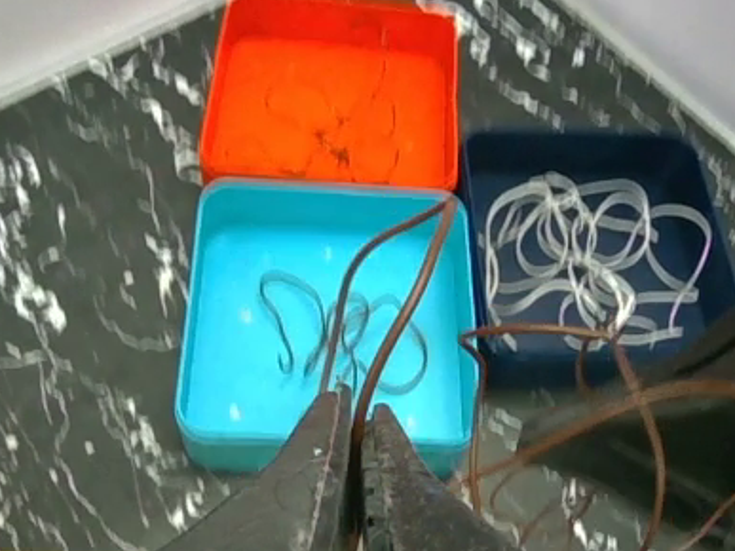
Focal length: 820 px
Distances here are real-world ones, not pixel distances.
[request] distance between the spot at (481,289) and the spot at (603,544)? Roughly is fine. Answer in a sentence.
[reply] The 3D distance between the spot at (481,289) and the spot at (603,544) comes to 7 inches.
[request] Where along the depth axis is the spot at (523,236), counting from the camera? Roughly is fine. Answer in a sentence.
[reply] The distance from the camera to the spot at (523,236) comes out to 25 inches.
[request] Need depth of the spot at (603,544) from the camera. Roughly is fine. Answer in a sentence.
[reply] As far as I can tell, the spot at (603,544) is 20 inches from the camera.
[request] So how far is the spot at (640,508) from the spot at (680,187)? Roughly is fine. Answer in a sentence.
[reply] The spot at (680,187) lies at a distance from the spot at (640,508) of about 16 inches.
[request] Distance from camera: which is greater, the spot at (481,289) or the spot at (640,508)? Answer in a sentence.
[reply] Between the spot at (481,289) and the spot at (640,508), the more distant from the lens is the spot at (481,289).
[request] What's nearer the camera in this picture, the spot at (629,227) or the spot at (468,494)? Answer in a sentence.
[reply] Comparing how far the spot at (629,227) and the spot at (468,494) are from the camera, the nearer is the spot at (468,494).
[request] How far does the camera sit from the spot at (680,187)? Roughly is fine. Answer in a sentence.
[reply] The scene depth at the spot at (680,187) is 25 inches.
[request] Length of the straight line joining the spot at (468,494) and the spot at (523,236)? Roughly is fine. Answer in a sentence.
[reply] The segment joining the spot at (468,494) and the spot at (523,236) has a length of 8 inches.
